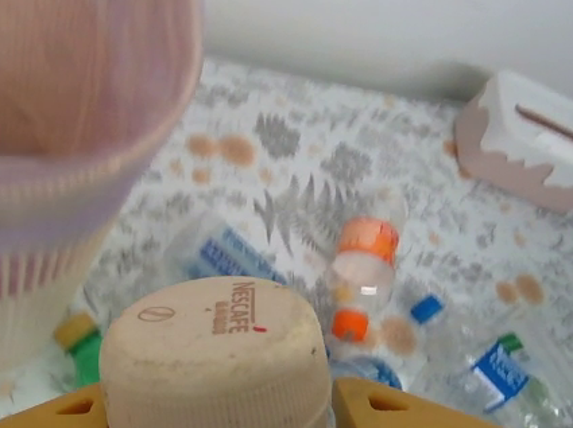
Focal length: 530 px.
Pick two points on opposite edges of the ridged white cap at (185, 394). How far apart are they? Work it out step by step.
Real span: about 3.0 cm
Edge pixels: (107, 408), (327, 369)
Span in pixels = sqrt((327 - 107)^2 + (408 - 369)^2) = 223 px
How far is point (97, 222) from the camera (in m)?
0.181
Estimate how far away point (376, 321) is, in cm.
52.8
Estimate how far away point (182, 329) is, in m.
0.074
